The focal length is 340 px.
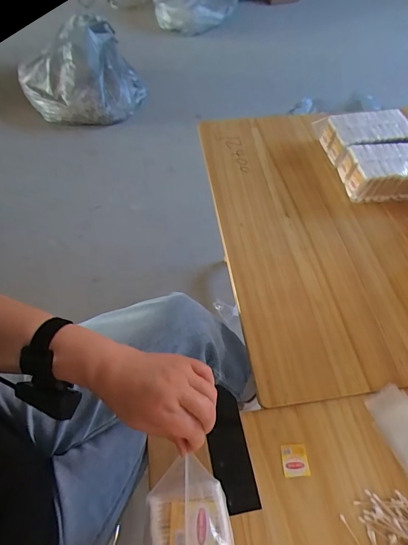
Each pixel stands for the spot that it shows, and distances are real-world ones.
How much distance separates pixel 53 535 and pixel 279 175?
2.624 feet

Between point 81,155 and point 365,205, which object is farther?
point 81,155

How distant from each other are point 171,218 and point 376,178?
0.909 m

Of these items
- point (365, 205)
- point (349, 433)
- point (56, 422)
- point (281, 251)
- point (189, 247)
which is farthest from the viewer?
point (189, 247)

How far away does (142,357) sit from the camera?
13.99 inches

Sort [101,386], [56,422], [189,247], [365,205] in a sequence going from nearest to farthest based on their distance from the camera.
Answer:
[101,386] → [56,422] → [365,205] → [189,247]

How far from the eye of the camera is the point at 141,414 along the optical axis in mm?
322

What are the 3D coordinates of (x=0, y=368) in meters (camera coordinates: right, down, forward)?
(-0.223, 0.105, 0.369)

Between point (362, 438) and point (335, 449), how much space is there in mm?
47

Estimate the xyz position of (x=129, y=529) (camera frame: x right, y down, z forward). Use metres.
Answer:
(-0.193, 0.666, 0.875)

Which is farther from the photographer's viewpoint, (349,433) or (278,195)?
(278,195)

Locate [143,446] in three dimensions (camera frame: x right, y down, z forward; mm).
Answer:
(-93, 268, 518)

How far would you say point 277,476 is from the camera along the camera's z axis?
0.510 m

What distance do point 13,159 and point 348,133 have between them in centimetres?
136.0

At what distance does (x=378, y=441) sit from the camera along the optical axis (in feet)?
1.732

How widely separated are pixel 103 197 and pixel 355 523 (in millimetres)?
1362

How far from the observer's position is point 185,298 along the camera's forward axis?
550 mm

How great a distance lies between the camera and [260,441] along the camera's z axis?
1.767 feet

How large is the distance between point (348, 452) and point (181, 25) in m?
1.953

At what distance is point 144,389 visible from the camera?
1.050ft

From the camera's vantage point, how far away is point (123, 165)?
1.495 meters

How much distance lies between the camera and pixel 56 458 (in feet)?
1.550

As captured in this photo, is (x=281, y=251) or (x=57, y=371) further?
(x=281, y=251)
